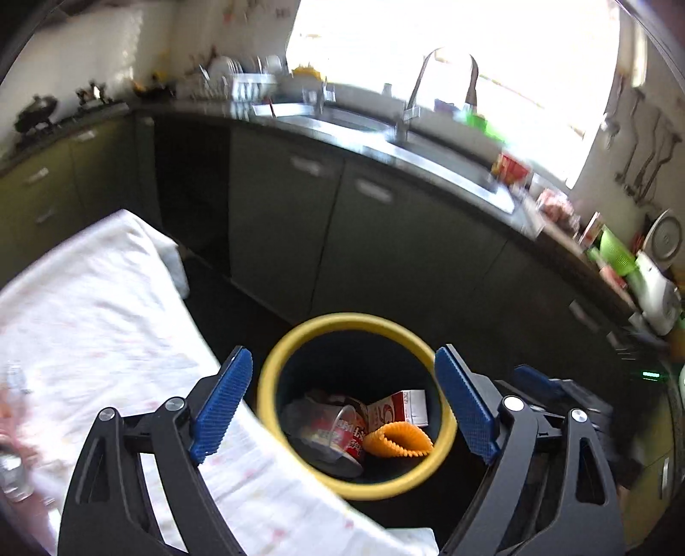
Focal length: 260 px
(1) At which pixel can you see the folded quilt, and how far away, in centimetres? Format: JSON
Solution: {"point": null, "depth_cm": null}
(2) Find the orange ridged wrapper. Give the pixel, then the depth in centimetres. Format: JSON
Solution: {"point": [397, 440], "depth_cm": 26}
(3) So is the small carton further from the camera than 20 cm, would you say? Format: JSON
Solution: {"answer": true}
